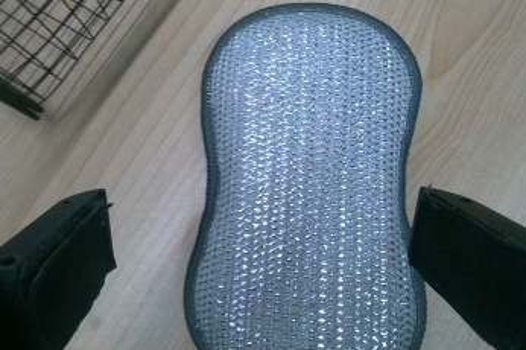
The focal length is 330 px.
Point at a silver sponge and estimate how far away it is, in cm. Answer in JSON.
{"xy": [304, 291], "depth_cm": 13.8}
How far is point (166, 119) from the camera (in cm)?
16.8
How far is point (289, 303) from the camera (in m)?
0.138
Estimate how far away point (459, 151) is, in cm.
15.3
